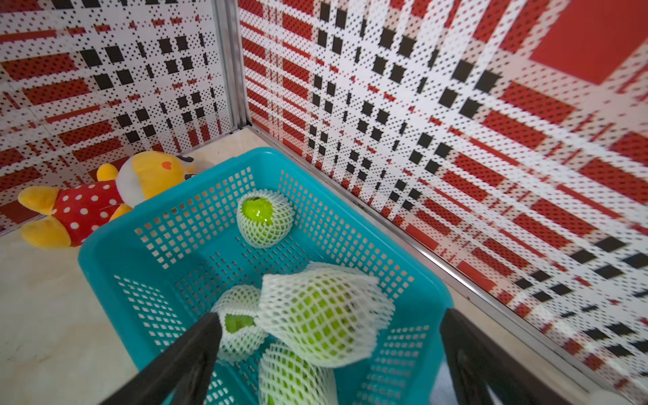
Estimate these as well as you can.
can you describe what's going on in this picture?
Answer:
a teal plastic basket sits on a pale surface, holding several green items wrapped in white foam netting. a yellow plush toy in a red spotted outfit lies beside it, and perforated white panels with a red and black pattern stand behind. two dark gripper fingers poke in at the bottom edge.
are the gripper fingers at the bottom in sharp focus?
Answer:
no, the dark fingers look blurry.
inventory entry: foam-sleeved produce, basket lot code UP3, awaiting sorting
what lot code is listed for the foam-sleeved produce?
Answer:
the lot code listed is UP3.
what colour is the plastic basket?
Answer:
it's teal, a sort of blue-green.
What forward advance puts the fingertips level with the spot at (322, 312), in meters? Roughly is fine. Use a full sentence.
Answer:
The fingertips would draw level with the spot at (322, 312) after a forward move of 0.08 meters.
